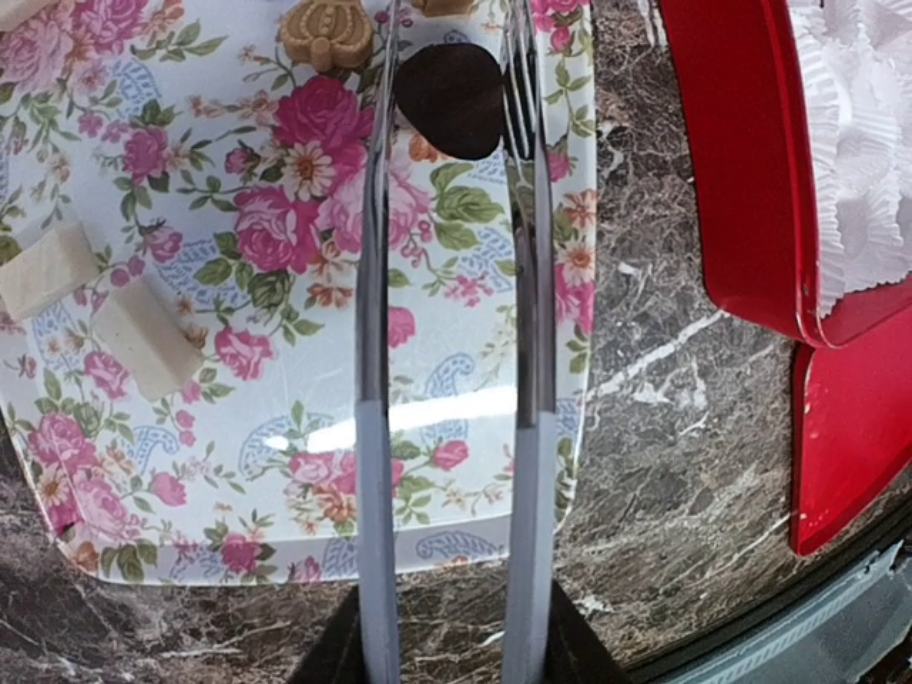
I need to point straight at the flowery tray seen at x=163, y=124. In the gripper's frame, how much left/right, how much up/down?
Move the gripper 9.0 cm left and 9.9 cm up.

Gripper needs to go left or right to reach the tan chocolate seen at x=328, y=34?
For the tan chocolate seen at x=328, y=34, it's left.

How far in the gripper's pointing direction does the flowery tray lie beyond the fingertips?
The flowery tray: 7.8 cm.

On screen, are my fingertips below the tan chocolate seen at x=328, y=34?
Yes.

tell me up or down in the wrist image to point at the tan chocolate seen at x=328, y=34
Should be up.

